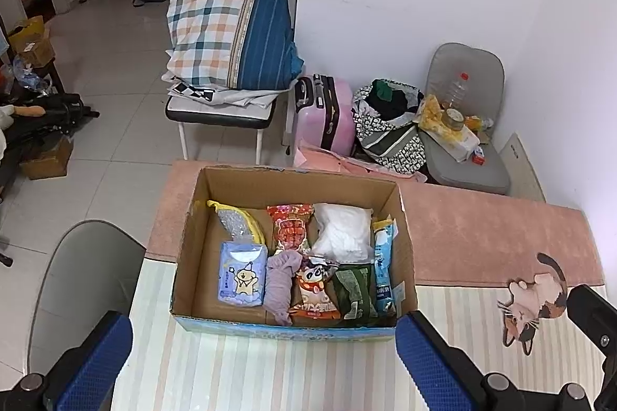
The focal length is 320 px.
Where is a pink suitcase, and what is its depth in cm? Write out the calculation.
Location: (323, 99)
Edge pixels: (296, 115), (352, 115)
Size in pixels = 352 - 296 = 56 px
Actual size ≈ 20.5 cm
Depth = focal length * actual size / size in pixels = 320 * 20.5 / 56 = 117.1 cm
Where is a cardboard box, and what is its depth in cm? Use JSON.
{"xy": [41, 163], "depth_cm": 149.4}
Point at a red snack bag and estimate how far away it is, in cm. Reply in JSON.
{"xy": [290, 220], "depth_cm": 55.7}
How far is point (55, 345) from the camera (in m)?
0.379
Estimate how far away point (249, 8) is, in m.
1.043
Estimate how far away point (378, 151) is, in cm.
115.2
